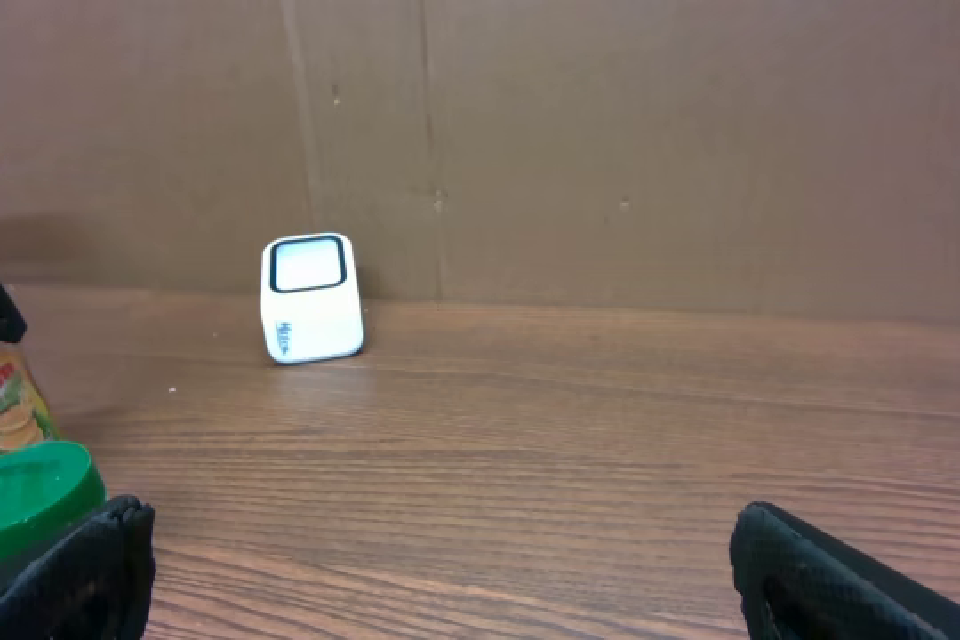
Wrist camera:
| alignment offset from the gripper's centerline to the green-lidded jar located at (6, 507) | Left 0.21 meters, then down 0.11 meters. |
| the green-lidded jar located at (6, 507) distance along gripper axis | 0.13 meters. |
